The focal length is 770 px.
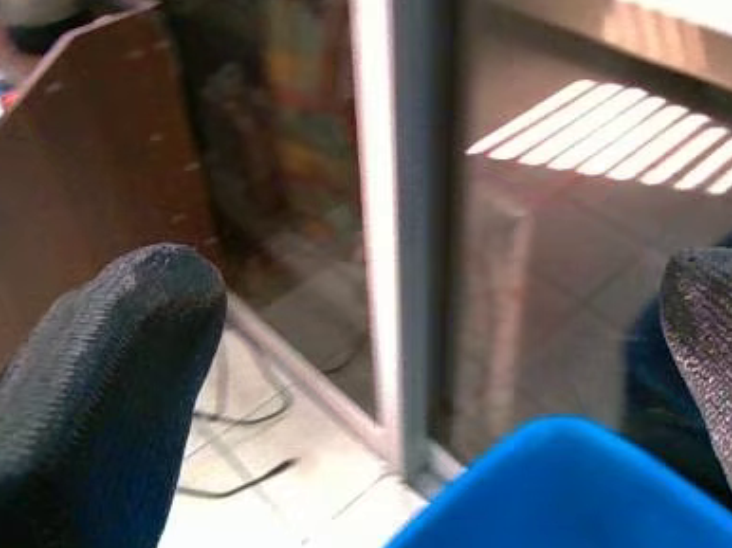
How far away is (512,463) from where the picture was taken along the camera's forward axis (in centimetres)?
58.8

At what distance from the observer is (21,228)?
897mm

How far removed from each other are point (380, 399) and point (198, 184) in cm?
37.4

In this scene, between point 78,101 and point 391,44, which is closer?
point 391,44

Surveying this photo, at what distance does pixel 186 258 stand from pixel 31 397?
1.24 inches

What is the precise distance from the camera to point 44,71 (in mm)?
827

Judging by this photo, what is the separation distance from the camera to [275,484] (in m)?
1.031

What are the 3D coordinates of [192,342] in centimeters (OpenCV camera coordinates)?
(-2.0, 0.8, 9.1)

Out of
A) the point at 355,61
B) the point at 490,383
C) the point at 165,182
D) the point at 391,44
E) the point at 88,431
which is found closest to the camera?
the point at 88,431

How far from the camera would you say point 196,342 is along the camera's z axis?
9.2cm

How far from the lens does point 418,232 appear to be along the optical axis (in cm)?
75.9

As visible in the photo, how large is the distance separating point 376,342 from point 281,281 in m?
0.256

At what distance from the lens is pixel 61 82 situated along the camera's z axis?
842 millimetres

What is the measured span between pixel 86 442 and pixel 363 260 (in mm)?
814

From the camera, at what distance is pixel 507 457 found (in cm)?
58.4

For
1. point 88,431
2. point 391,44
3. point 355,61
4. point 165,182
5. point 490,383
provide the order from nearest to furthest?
point 88,431
point 391,44
point 355,61
point 490,383
point 165,182

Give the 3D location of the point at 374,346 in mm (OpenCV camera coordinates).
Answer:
(9, 80, 870)

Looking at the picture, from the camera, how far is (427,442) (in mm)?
983

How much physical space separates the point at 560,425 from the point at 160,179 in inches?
24.07

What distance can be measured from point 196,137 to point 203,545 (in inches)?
20.29

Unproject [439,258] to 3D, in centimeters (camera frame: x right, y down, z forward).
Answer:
(7.5, -1.5, 79.7)

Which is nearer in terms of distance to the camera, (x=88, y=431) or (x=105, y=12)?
(x=88, y=431)

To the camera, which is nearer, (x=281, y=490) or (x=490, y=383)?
(x=490, y=383)
